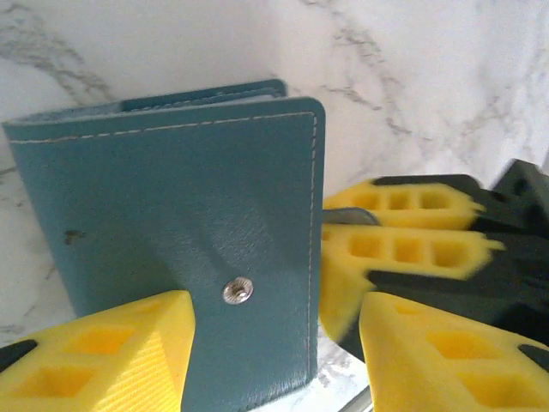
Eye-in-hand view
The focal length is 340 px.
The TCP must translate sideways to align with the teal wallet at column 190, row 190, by two centimetres left.
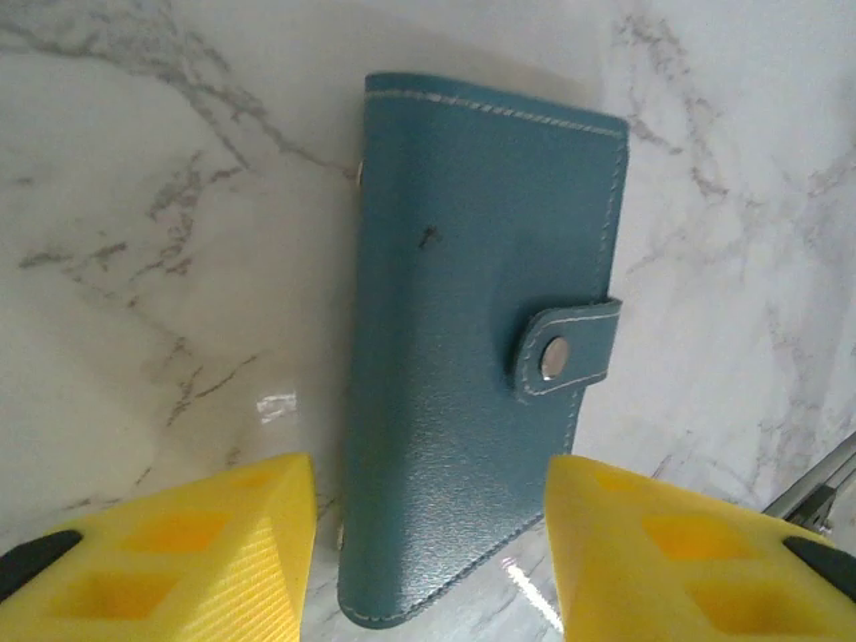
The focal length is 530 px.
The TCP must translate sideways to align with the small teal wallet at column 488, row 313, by one centimetre right.
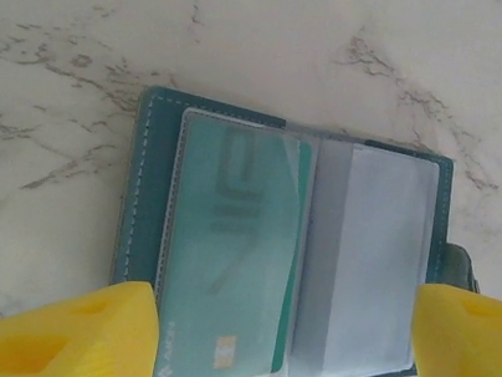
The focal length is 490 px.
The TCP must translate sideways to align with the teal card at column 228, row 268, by two centimetres left.
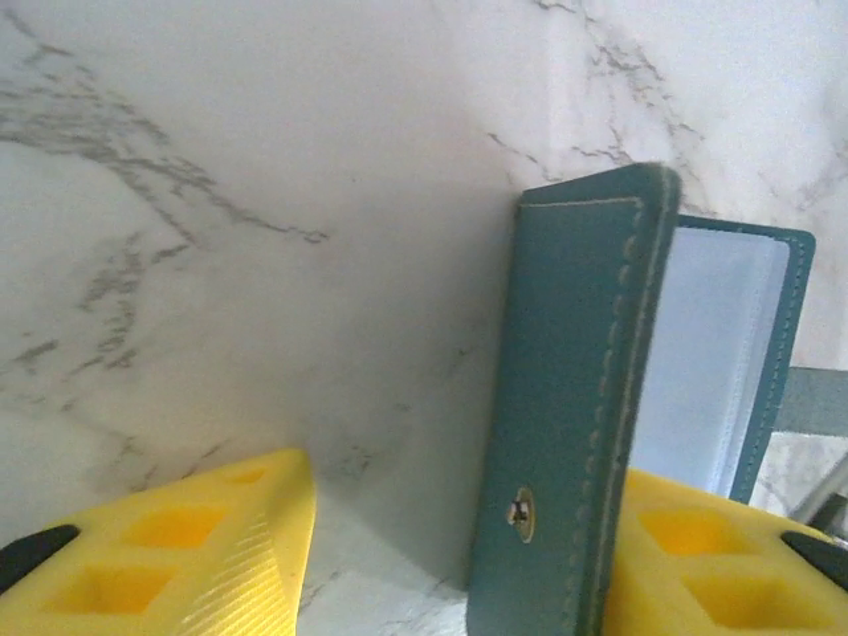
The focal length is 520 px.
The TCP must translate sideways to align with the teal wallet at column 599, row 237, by two centimetres right.
